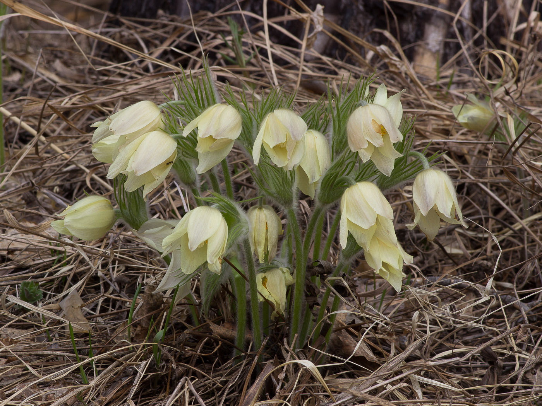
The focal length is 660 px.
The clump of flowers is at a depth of 15 inches.
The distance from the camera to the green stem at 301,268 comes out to 16 inches.
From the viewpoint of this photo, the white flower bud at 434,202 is 14 inches away.
